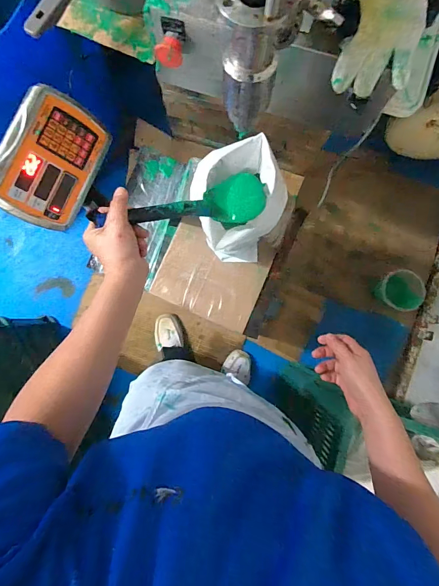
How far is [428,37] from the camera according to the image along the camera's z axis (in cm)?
54.6

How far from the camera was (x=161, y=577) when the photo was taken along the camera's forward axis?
0.610 ft

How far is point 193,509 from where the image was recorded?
0.234 metres

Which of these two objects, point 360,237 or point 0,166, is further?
point 360,237

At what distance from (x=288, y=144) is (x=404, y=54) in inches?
24.03

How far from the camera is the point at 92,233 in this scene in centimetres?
40.8

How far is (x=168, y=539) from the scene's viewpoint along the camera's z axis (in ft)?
0.681

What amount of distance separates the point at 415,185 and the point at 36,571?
4.642 ft

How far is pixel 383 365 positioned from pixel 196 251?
0.913 metres

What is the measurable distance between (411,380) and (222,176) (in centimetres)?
106.7

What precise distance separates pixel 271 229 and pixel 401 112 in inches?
11.18

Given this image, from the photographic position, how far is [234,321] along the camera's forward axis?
738mm

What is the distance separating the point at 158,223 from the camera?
29.29 inches

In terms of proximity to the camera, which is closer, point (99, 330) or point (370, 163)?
point (99, 330)

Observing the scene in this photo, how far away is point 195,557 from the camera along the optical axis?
20.2cm

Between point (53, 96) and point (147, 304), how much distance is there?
2.380 ft

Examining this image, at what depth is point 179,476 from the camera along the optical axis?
265 mm

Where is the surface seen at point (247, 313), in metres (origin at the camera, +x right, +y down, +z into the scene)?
(0.057, 0.039, 0.740)

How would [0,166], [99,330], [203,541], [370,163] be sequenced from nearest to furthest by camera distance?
1. [203,541]
2. [99,330]
3. [0,166]
4. [370,163]

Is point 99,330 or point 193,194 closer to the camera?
point 99,330

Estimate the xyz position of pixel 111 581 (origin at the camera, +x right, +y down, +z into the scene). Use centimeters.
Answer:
(-5.3, 13.8, 17.6)

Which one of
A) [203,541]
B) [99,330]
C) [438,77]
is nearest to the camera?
[203,541]

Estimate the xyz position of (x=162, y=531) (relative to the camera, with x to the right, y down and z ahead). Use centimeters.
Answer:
(-3.5, 13.8, 21.2)
